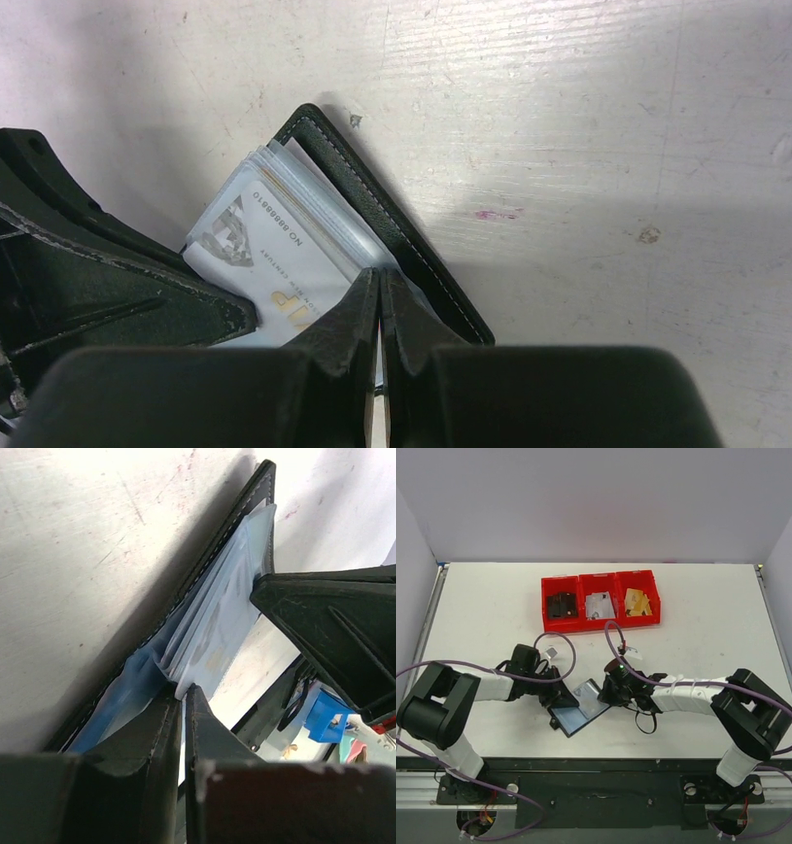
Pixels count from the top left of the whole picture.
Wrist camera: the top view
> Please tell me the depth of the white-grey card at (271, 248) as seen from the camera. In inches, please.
Approximately 6.1 in
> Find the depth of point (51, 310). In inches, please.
Approximately 6.0 in
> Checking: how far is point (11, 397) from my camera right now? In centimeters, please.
Approximately 14.1 cm
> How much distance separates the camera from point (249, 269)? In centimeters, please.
Approximately 16.3 cm
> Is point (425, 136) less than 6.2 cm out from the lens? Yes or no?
No
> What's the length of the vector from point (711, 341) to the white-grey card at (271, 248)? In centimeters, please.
Approximately 13.9 cm
